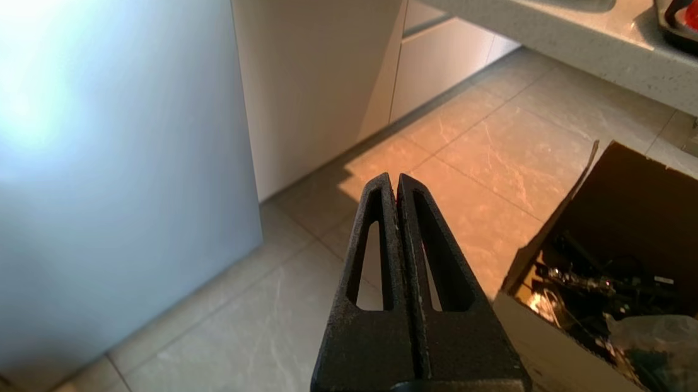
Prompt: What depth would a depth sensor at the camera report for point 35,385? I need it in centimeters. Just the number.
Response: 84.2

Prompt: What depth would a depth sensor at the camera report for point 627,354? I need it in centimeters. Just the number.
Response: 74.0

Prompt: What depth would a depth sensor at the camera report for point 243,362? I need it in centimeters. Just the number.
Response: 95.2

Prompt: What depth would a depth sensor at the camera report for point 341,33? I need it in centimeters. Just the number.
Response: 102.1

